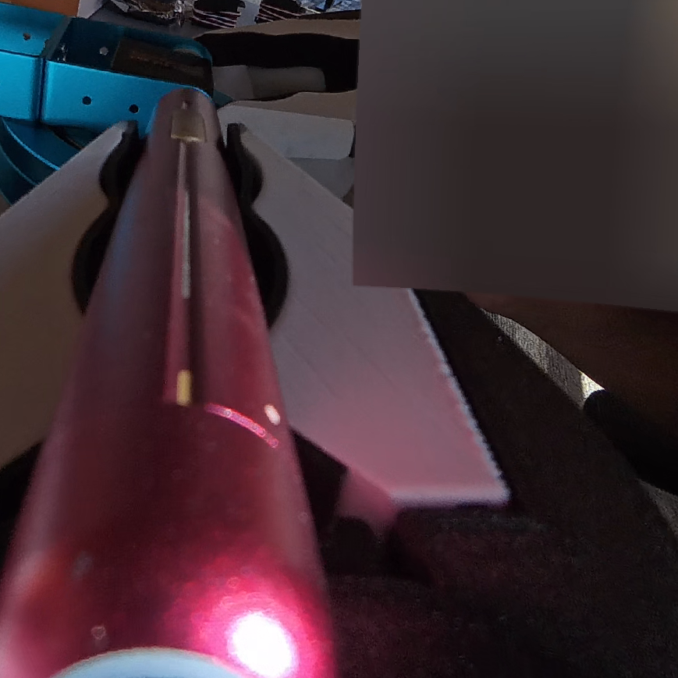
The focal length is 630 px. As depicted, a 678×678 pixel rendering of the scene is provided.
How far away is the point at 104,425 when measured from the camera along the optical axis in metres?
0.054

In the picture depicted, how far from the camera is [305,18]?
264 mm

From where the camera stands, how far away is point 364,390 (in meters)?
0.080

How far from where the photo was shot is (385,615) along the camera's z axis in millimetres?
59

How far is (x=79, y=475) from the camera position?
0.165 feet

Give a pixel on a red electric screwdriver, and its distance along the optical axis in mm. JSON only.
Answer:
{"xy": [172, 453], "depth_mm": 52}

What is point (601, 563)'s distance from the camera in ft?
0.233

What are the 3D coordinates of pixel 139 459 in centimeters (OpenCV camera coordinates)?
(-1.6, 0.9, 5.1)

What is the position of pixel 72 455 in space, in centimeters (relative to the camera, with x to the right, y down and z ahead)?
(-2.3, 1.0, 5.2)

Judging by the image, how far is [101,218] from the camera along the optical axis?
9.4cm

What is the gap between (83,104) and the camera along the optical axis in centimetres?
20.0
